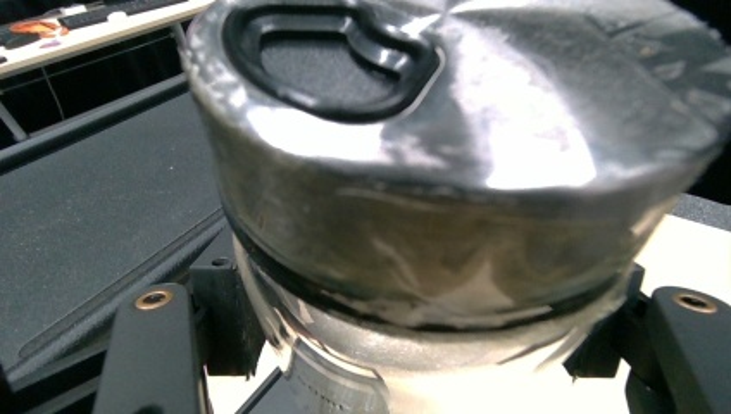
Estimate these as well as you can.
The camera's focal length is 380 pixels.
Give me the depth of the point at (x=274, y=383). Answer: I'd estimate 389 millimeters.
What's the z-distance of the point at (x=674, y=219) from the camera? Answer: The point at (x=674, y=219) sits about 502 millimeters away.
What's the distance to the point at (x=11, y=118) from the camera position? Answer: Around 1425 millimeters.
